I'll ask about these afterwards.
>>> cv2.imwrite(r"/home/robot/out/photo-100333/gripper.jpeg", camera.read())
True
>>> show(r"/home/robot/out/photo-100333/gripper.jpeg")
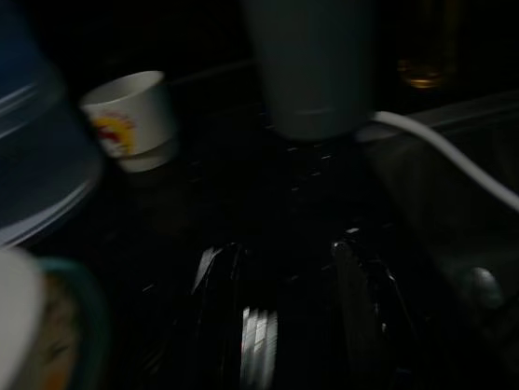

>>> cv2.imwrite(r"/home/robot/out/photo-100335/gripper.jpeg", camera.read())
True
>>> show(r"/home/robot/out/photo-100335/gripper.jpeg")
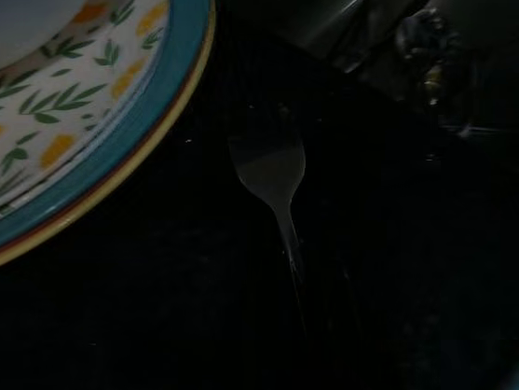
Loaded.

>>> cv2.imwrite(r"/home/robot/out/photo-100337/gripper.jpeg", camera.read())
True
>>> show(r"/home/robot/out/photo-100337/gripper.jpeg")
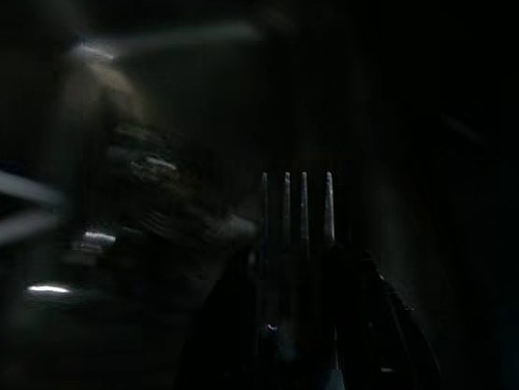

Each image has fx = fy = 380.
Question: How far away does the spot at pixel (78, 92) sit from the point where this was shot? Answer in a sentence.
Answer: In this image, the depth of the spot at pixel (78, 92) is roughly 50.0cm.

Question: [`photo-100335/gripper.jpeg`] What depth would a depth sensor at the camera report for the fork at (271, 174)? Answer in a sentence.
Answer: In camera coordinates, the fork at (271, 174) has a depth of 11.8cm.

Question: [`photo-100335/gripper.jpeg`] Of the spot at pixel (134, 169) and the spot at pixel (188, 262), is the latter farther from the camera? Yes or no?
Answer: No.

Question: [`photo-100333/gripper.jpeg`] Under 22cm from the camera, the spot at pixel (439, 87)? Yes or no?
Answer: No.

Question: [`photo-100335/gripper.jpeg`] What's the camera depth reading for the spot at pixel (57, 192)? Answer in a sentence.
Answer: The scene depth at the spot at pixel (57, 192) is 12.1cm.

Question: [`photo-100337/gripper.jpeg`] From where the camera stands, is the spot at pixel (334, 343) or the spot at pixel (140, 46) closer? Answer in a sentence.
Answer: Between the spot at pixel (140, 46) and the spot at pixel (334, 343), the nearer to the camera turns out to be the spot at pixel (334, 343).

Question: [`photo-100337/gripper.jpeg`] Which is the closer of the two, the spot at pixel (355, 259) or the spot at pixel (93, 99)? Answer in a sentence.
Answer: Of the two, the spot at pixel (355, 259) and the spot at pixel (93, 99), the one nearest the camera is the spot at pixel (355, 259).

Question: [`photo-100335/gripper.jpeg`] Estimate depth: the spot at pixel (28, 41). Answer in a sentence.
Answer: The camera sees the spot at pixel (28, 41) at a depth of 15.6cm.

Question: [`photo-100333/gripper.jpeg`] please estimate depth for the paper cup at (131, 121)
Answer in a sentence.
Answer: Measured from the camera, the paper cup at (131, 121) is 36.5cm away.

